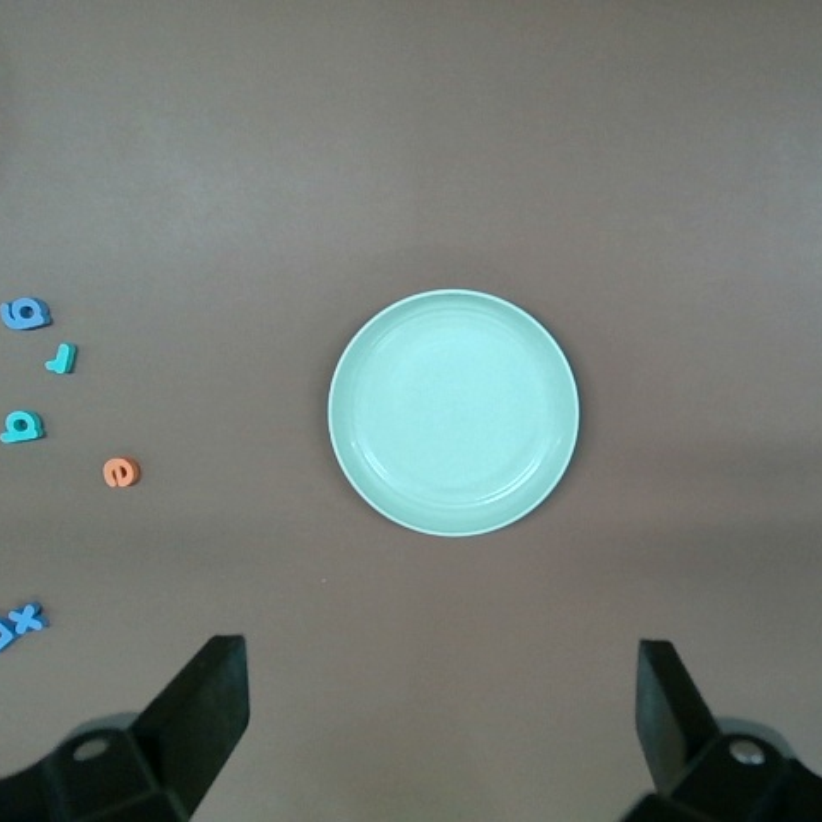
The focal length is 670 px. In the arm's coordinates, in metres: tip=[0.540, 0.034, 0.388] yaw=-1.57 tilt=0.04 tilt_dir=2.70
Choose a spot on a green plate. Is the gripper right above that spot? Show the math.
Green plate: pixel (451, 413)
Going straight down, the gripper lands at: (481, 416)
Offset right in the image ≈ -0.025 m
Offset up in the image ≈ 0.003 m
Image right, in the arm's axes = (cos(yaw), sin(yaw)) = (cos(-1.57), sin(-1.57)) = (0.001, -1.000)
Image up, in the arm's axes = (-sin(yaw), cos(yaw)) = (1.000, 0.001)
Move = offset right · image right + offset up · image up = -0.025 · (0.001, -1.000) + 0.003 · (1.000, 0.001) = (0.003, 0.025) m
New position = tip + move = (0.540, 0.034) + (0.003, 0.025) = (0.543, 0.059) m
Distance to move = √(0.003² + 0.025²) = 0.025 m
Lined up (within 0.02 m)? 0.025 ≥ 0.02, so no
